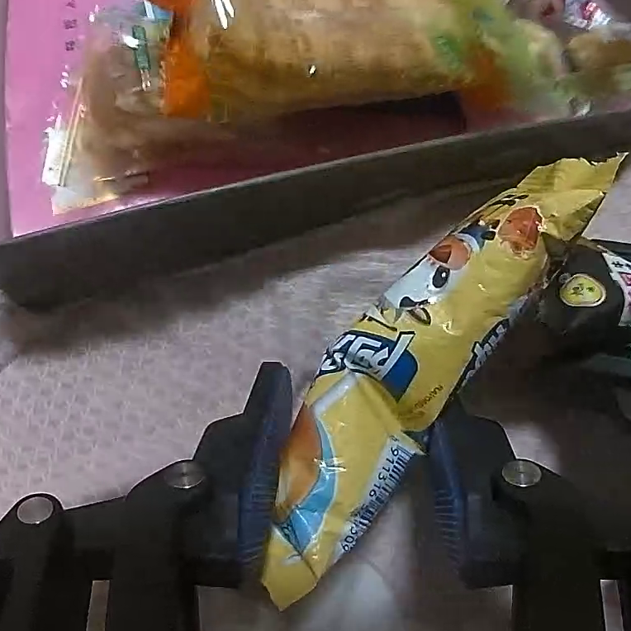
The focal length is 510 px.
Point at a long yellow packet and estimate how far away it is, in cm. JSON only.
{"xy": [385, 380], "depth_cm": 9.6}
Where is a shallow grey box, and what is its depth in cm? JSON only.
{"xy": [101, 253], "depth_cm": 11.0}
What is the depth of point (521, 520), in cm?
6.9
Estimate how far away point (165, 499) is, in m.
0.07
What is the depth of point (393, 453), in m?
0.09
